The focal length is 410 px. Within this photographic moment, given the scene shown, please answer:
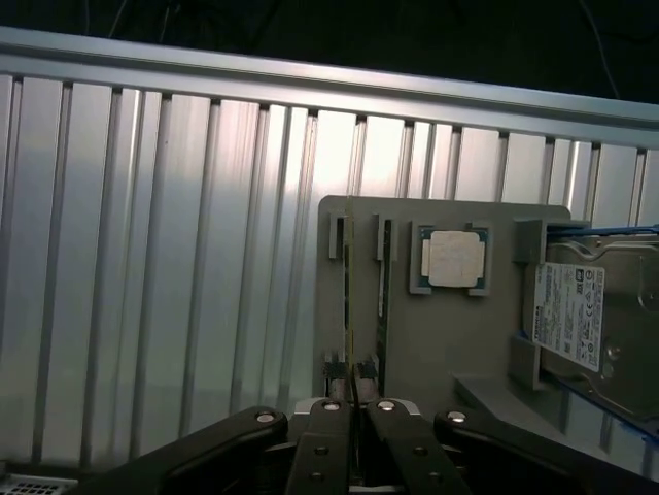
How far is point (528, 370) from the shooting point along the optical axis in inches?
11.84

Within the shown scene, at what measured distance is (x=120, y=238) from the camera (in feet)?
1.084

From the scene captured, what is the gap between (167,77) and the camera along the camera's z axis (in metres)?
0.329

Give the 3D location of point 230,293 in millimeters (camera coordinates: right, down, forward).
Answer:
(-80, 33, 332)

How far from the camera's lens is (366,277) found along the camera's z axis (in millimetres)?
327

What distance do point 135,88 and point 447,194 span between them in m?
0.271

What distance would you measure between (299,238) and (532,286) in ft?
0.612

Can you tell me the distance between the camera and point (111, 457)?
0.332 meters

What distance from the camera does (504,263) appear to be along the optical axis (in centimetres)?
32.9

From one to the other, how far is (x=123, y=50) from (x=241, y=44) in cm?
91.9

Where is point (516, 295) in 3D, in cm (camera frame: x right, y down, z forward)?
(15.4, 3.5, 33.0)

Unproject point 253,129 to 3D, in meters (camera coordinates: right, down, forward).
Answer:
(-0.061, -0.101, 0.332)

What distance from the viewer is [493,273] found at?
329 millimetres

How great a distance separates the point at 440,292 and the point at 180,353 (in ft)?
0.713

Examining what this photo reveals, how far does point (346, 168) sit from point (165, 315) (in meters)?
0.191

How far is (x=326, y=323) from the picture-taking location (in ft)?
1.071

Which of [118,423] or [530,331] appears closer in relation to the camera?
[530,331]

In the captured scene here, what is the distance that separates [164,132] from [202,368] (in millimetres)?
196

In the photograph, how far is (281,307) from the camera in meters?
0.333
